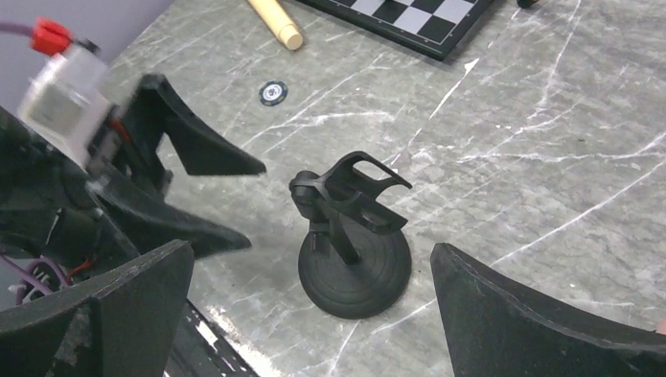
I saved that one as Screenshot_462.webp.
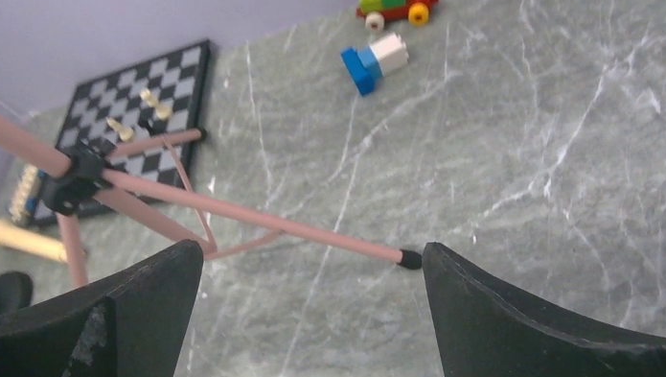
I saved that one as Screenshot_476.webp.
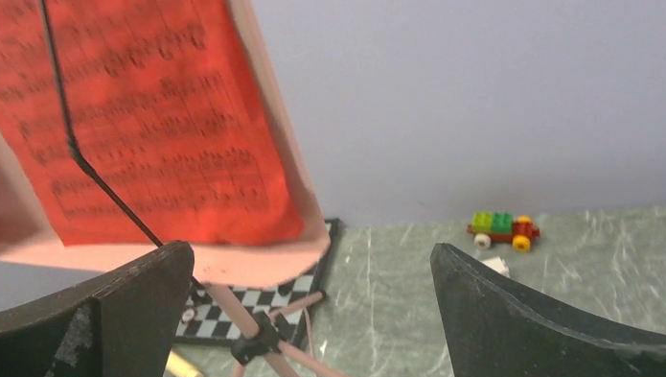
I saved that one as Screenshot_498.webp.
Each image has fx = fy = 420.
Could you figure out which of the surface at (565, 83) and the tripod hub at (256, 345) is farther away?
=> the surface at (565, 83)
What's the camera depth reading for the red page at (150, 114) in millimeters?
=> 215 mm
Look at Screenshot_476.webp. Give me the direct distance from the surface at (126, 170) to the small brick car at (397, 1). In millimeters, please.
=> 482 mm
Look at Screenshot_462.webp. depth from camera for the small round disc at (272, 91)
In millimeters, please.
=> 560 mm
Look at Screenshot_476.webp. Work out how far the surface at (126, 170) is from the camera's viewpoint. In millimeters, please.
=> 649 mm
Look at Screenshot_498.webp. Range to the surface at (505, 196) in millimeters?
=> 768 mm
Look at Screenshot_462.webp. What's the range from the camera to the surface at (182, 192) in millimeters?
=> 526 mm
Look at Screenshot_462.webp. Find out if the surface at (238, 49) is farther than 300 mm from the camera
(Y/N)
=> Y
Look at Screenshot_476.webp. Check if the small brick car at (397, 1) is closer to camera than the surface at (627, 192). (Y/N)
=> N
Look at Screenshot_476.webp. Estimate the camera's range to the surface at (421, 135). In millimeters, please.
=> 516 mm
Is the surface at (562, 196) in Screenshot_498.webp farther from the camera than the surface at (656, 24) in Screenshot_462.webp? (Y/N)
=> Y
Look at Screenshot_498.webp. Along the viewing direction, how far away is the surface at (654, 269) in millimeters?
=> 616 mm
